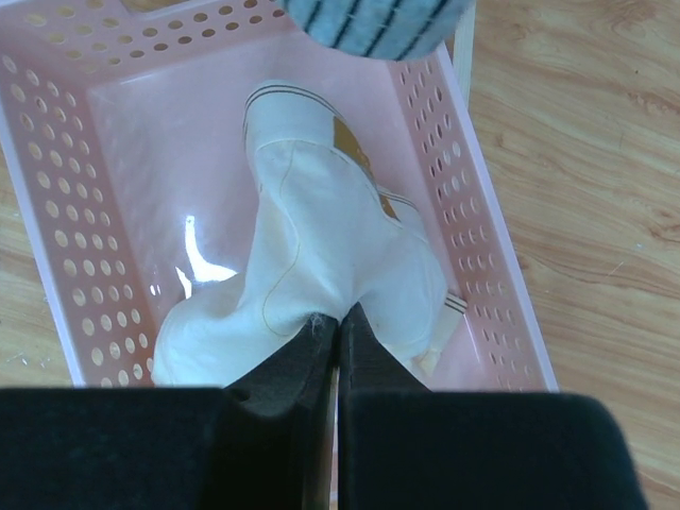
### Locate a pink basket and estimate the distance from the camera (cm).
(41,202), 21.8 cm

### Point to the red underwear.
I can't spot any red underwear.

### depth of the point at (526,309)
21.2 cm

